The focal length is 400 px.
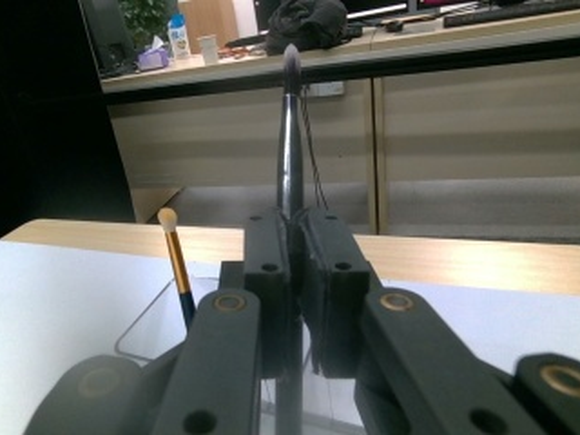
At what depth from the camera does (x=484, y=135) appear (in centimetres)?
135.6

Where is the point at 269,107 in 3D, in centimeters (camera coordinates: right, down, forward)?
(-8.1, -41.0, 147.1)

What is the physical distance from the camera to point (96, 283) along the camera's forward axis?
0.408 m

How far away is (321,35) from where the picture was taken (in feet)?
4.145

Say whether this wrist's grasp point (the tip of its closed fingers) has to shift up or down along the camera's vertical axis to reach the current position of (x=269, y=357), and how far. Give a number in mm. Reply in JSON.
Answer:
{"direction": "down", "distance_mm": 23}

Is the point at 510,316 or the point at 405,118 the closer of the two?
the point at 510,316

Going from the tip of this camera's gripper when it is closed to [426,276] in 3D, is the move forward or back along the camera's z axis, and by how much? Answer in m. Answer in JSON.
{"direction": "forward", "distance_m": 0.264}

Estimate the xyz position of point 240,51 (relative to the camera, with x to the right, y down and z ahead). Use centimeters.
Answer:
(-20.7, -68.4, 160.6)

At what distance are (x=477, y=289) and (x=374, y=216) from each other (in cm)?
129.3

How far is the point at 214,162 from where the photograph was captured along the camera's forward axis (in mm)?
1650

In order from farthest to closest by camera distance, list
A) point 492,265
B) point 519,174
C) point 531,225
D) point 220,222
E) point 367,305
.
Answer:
point 220,222, point 531,225, point 519,174, point 492,265, point 367,305

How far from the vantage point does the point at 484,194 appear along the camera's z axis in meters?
1.787

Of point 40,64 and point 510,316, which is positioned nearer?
point 510,316

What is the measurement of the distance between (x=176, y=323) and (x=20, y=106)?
1305mm

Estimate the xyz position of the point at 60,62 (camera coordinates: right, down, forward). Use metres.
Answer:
(-0.743, -0.503, 1.210)

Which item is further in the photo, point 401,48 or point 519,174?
point 519,174

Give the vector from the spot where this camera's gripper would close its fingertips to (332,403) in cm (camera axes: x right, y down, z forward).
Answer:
(2.7, 11.0, 13.7)

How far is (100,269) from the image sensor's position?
43.1 cm

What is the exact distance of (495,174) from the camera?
1.416 meters

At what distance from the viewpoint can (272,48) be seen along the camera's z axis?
4.455 ft

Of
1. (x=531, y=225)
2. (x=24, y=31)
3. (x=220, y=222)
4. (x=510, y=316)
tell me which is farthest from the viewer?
(x=220, y=222)

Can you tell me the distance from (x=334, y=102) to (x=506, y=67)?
0.526 m

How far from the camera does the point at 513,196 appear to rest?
5.722 feet

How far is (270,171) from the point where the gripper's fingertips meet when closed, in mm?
1510

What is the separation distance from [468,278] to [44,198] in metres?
1.477

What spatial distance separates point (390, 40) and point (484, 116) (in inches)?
15.56

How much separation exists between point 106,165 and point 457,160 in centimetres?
123.0
